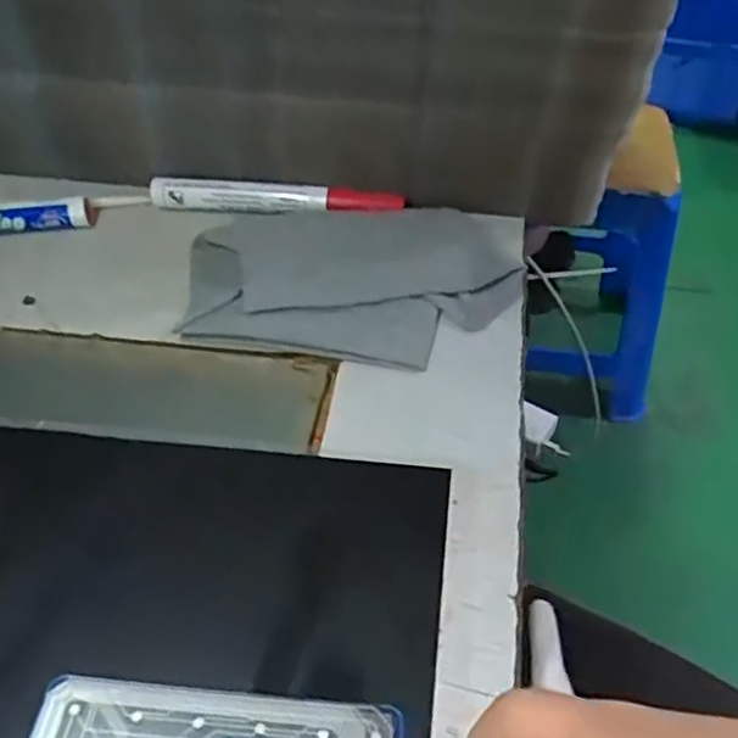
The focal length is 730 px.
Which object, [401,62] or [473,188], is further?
[473,188]

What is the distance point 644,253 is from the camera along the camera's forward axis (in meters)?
1.204

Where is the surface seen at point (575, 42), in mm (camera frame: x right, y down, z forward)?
(89, -141, 313)

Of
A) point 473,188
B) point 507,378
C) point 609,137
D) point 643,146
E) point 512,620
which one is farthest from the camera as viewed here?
point 643,146

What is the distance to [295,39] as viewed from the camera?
34.0 centimetres

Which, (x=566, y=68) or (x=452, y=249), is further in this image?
(x=452, y=249)

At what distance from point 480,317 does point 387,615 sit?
0.151m

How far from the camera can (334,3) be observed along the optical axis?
322mm

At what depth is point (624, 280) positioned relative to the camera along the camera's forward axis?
1.261 m

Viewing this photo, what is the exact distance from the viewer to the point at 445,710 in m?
0.224

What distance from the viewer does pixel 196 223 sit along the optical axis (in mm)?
394

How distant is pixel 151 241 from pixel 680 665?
439 millimetres

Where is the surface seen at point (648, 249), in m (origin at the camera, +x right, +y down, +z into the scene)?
(0.457, -0.196, 1.193)

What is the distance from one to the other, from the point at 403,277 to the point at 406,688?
0.620ft

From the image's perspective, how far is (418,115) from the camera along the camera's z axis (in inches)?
13.95

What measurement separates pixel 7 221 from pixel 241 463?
0.698ft

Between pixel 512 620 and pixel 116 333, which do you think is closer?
pixel 512 620

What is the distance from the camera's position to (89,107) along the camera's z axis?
15.43 inches

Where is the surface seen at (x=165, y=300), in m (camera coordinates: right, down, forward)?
(-0.100, -0.034, 0.358)

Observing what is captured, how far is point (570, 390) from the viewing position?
139.8cm

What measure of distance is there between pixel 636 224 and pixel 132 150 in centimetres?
93.6

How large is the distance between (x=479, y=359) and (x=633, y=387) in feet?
3.918

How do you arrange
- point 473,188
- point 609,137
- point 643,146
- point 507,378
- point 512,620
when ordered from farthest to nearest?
point 643,146 → point 473,188 → point 609,137 → point 507,378 → point 512,620
